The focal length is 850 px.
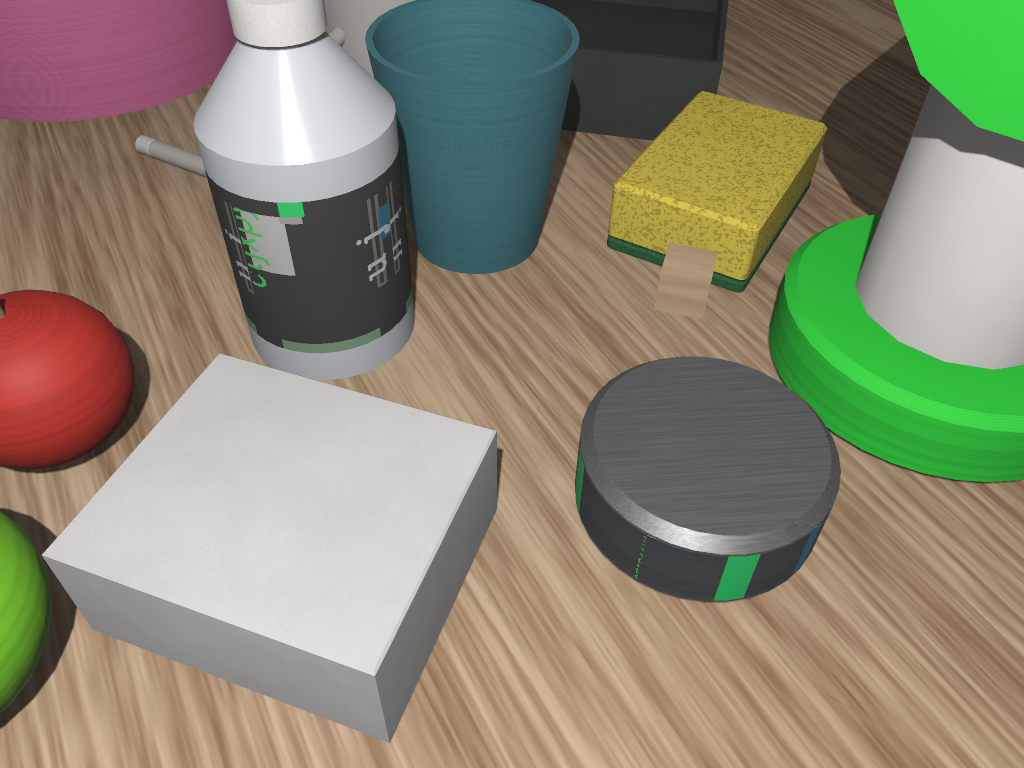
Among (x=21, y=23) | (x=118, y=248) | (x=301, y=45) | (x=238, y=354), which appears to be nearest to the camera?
(x=301, y=45)

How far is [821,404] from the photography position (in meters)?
0.322

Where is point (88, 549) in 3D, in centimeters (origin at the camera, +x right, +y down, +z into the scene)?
(-11.7, 4.6, 23.6)

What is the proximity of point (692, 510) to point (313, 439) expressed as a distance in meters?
0.119

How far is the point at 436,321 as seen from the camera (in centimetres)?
37.0

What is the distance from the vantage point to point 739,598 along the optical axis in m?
0.271

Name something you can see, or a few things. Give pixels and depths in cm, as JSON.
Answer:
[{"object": "box", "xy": [287, 539], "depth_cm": 23.9}, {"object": "bottle", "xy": [308, 193], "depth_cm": 28.3}]

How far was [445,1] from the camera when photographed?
37.2 cm

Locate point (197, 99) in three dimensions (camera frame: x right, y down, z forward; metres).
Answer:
(-0.188, -0.170, 0.507)

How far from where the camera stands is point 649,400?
11.43 inches

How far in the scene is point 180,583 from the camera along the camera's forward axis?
229 mm

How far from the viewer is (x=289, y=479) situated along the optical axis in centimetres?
25.4

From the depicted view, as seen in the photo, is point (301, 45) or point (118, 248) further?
point (118, 248)

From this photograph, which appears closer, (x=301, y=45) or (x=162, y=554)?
(x=162, y=554)

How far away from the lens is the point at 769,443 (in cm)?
27.7

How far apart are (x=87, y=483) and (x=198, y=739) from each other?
0.364 ft

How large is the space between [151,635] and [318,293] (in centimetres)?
12.9

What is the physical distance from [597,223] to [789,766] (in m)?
0.265
